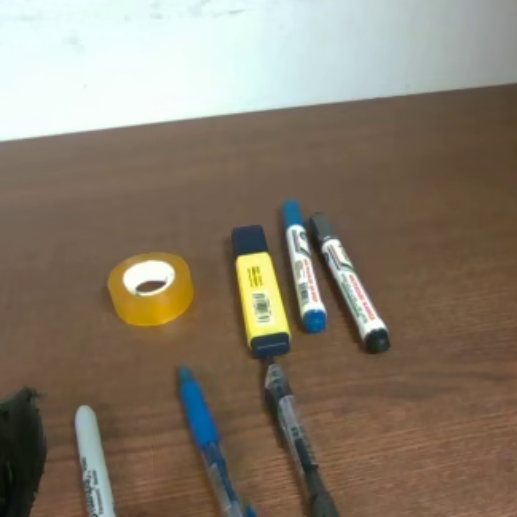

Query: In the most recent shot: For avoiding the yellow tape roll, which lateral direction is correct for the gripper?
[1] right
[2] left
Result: [1] right
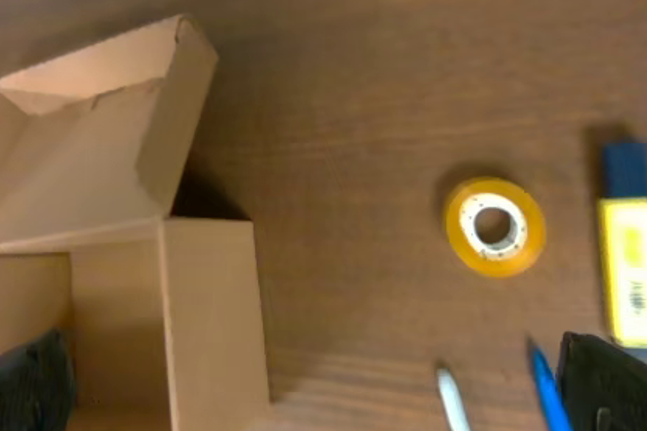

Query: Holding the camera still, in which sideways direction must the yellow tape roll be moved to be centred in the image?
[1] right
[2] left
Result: [2] left
